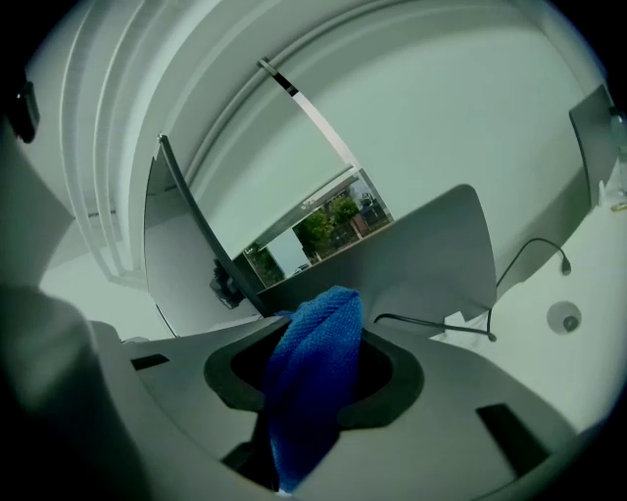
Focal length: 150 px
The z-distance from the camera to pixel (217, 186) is 63.7 cm.
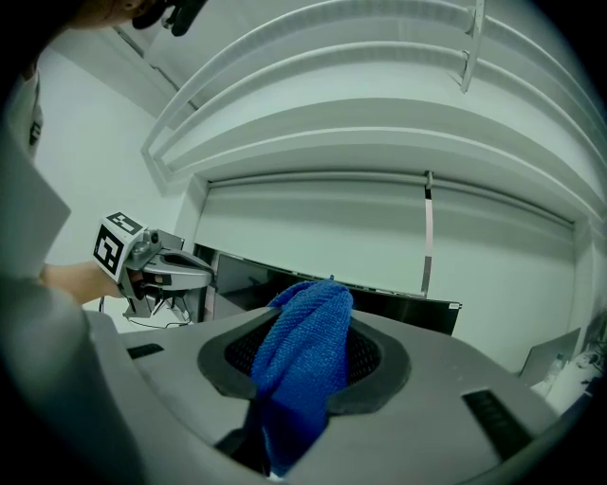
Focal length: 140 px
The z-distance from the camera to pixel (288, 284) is 31.6 cm.
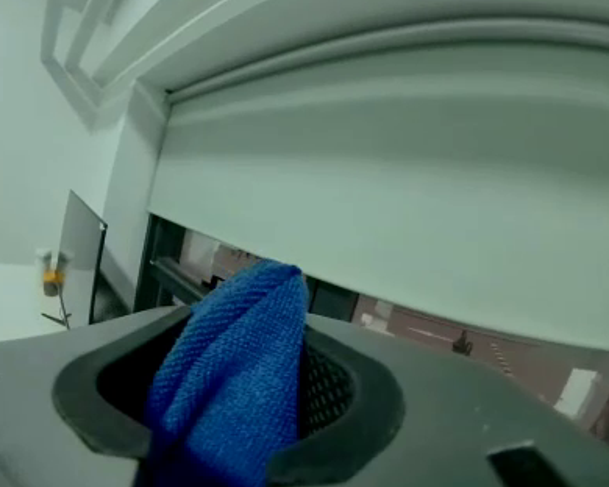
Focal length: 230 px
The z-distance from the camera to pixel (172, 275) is 96.9 cm.
